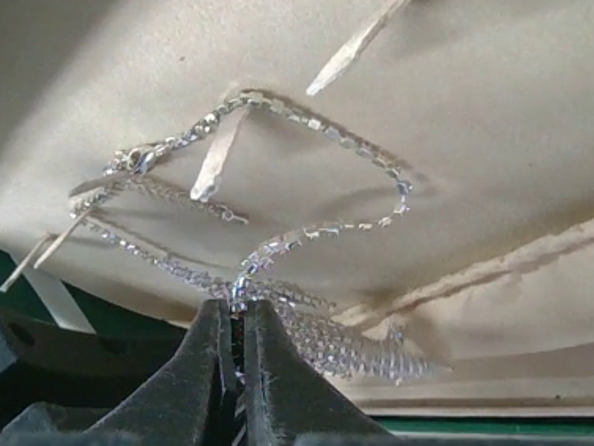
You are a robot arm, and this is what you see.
Which of the two, pixel 43,78 or pixel 564,59, is further from the camera? Reply in plain English.
Farther: pixel 43,78
Which of the two, pixel 333,16 or pixel 11,263, is further from the camera? Reply in plain English.
Farther: pixel 11,263
Which of the two, pixel 315,401 or pixel 191,208, is further from the camera? Reply in plain English.
Farther: pixel 191,208
For this image, determine the depth of pixel 109,145. Reply in plain English.
0.146 m, roughly.
Can you measure pixel 564,59 to pixel 333,16? Reply in plain English.
Straight line: 0.033 m.
